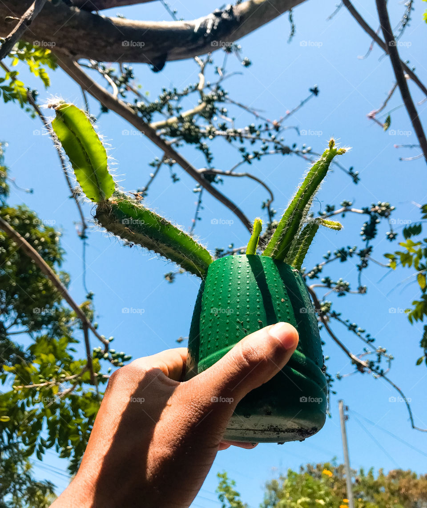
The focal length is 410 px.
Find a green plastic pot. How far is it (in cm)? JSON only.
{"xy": [246, 314], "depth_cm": 24.0}
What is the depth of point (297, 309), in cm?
25.0
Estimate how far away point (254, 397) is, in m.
0.217
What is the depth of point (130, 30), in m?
0.328
